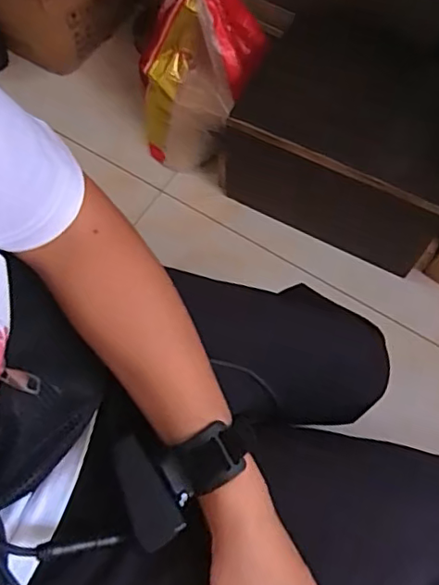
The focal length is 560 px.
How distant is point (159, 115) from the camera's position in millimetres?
1109

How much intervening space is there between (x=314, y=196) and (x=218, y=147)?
0.224 meters

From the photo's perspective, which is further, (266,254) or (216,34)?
(266,254)

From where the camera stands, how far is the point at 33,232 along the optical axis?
35.5cm

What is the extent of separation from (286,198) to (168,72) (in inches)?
13.70

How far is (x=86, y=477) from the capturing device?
15.99 inches

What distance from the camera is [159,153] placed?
3.949ft

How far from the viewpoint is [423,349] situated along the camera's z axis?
1047mm

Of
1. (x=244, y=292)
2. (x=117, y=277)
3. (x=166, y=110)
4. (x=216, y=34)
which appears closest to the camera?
(x=117, y=277)

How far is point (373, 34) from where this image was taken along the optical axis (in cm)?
105.8

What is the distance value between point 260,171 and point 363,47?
0.337 metres

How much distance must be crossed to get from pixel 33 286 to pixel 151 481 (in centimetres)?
15.4

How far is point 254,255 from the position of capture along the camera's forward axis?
112.8 cm

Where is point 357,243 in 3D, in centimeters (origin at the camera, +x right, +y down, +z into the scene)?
(26.6, -9.6, 106.8)

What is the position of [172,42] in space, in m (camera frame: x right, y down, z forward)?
(-0.092, -0.486, 1.032)

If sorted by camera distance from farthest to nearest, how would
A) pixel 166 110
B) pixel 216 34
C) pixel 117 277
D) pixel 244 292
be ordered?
pixel 166 110
pixel 216 34
pixel 244 292
pixel 117 277

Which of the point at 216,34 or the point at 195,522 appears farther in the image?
the point at 216,34

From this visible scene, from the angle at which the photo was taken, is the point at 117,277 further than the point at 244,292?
No

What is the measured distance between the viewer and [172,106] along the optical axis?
1096mm

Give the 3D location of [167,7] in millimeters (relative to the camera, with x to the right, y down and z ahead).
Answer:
(-101, -545, 1010)

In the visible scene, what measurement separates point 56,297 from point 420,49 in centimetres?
92.3

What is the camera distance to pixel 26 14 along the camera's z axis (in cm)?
115.6

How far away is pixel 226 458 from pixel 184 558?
3.15 inches
